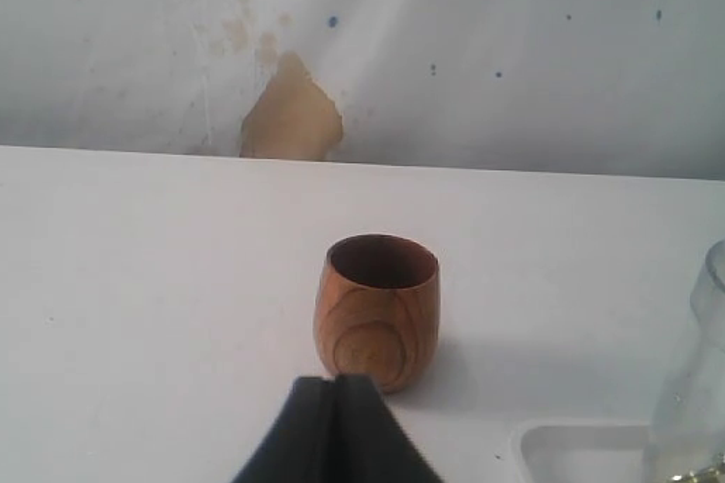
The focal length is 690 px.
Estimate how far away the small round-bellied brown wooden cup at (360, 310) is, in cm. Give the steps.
Actual span: about 7.1 cm
Opposite edges: (315, 306), (439, 319)
Span in pixels = sqrt((439 - 315)^2 + (319 - 306)^2) = 125 px
Depth = focal length * actual span / span in pixels = 690 * 7.1 / 125 = 39.2 cm
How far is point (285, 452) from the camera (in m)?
0.09
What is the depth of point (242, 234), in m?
0.59
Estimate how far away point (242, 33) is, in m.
0.73
